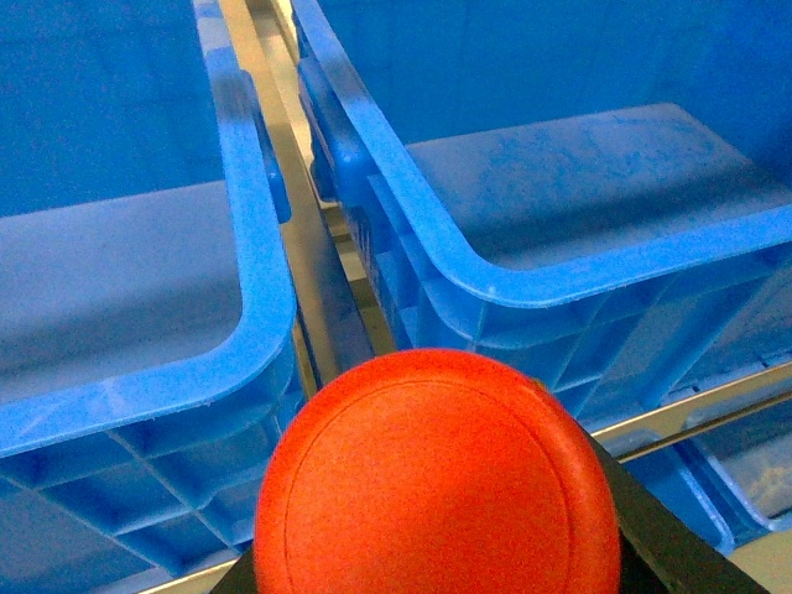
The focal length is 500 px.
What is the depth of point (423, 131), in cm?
46.5
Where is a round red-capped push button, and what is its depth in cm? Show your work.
Position in the image: (433, 473)
Opposite edges: (267, 472), (602, 472)
Apparent span = 602 − 267 = 335 px
Real span ≈ 4.3 cm
Depth = focal length × real span ÷ apparent span = 500 × 4.3 ÷ 335 = 6.4 cm
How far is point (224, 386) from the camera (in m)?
0.13
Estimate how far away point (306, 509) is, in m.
0.06
